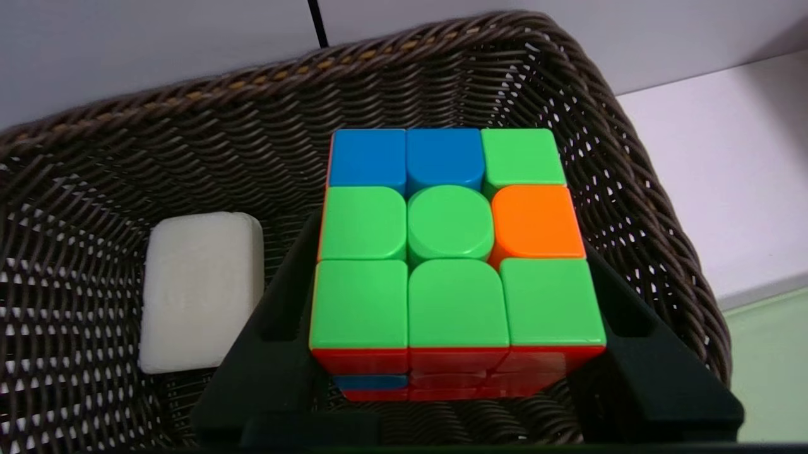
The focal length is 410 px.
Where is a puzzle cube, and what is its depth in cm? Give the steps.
Pixel: (447, 251)
Endpoints: (317, 266), (585, 263)
Span in pixels = sqrt((585 - 317)^2 + (266 - 263)^2) = 268 px
Real span ≈ 5.7 cm
Depth = focal length * real span / span in pixels = 410 * 5.7 / 268 = 8.7 cm
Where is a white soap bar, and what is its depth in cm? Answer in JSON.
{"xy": [201, 289], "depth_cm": 22.9}
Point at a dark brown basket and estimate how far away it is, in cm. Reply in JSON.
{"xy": [95, 158], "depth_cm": 20.0}
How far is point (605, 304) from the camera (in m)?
0.09
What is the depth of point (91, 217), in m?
0.22
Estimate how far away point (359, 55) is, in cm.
19.4
